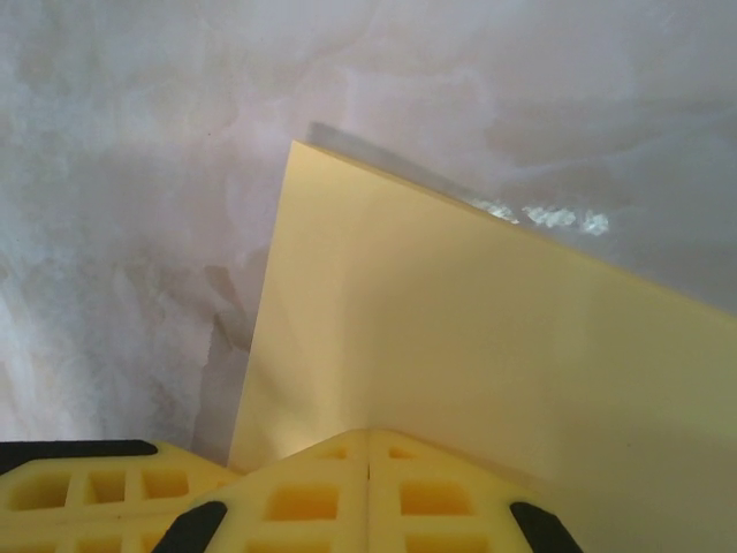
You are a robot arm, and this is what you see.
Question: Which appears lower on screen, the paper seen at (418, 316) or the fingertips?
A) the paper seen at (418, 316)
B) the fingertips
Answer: B)

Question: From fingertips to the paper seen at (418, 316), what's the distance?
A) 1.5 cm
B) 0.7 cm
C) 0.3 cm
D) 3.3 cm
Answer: D)

